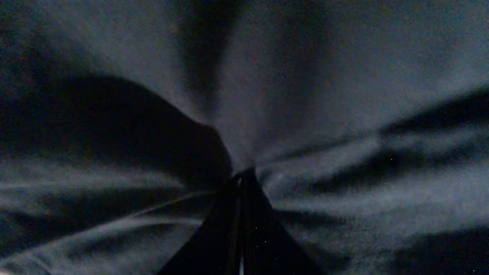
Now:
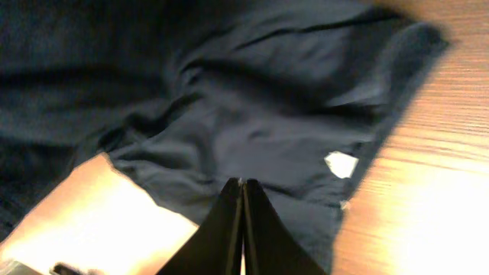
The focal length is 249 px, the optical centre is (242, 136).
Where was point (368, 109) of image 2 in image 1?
out of view
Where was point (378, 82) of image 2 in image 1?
out of view
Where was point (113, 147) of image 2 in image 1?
out of view
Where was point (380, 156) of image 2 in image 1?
out of view
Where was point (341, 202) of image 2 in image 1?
out of view
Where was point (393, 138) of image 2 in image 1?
out of view
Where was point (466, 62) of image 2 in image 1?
out of view
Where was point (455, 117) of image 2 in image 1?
out of view
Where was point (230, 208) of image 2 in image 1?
on the gripper
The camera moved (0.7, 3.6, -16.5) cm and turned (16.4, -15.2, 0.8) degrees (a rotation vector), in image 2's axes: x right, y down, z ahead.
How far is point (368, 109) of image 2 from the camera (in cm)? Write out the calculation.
Match in image 1: out of view, so can't triangulate
Estimated depth ≈ 20.0 cm
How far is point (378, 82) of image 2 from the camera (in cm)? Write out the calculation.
Match in image 1: out of view, so can't triangulate
Estimated depth ≈ 19.2 cm
